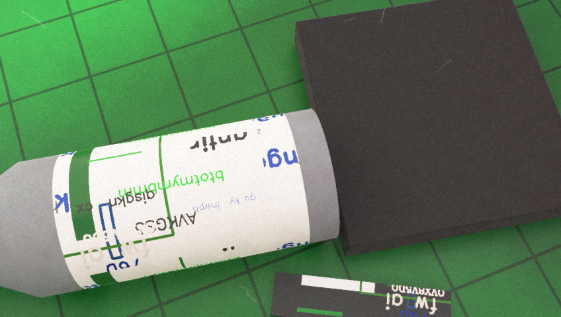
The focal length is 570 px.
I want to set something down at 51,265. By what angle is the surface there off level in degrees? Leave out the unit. 52
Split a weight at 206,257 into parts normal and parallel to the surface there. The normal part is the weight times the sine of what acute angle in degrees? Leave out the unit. 11
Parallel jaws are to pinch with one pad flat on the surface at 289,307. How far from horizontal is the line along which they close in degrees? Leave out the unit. 90
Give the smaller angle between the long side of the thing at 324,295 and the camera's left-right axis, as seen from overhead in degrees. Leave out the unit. 6
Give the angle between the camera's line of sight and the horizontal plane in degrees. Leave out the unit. 68
